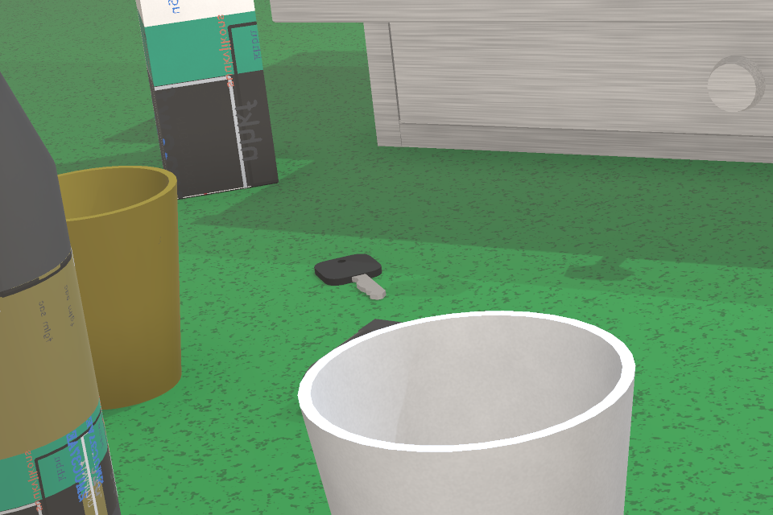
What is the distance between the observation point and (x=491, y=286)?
0.69 m

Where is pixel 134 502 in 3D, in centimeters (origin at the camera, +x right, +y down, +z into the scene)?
(-8.4, 8.2, 53.2)

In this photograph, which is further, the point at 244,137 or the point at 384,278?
the point at 244,137

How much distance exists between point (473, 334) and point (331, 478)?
6.6 centimetres

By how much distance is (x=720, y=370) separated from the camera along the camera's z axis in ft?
1.90

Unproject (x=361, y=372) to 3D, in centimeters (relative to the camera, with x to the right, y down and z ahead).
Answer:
(-0.6, 2.9, 40.3)

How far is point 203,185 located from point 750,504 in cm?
44.7

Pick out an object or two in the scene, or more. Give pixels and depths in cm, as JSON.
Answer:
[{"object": "key", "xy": [353, 273], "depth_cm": 71.2}]

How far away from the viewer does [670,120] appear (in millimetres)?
813

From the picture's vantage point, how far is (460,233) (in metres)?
0.76

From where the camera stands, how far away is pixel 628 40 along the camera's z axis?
810mm

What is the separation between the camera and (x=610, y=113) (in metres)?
0.83

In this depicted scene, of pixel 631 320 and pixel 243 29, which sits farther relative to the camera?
pixel 243 29

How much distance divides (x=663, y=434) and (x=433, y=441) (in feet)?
0.48

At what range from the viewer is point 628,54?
81.2 cm

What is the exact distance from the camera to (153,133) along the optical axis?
100.7 centimetres

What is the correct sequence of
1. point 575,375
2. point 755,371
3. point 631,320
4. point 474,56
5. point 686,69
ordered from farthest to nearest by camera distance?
1. point 474,56
2. point 686,69
3. point 631,320
4. point 755,371
5. point 575,375

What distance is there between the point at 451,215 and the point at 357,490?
437mm
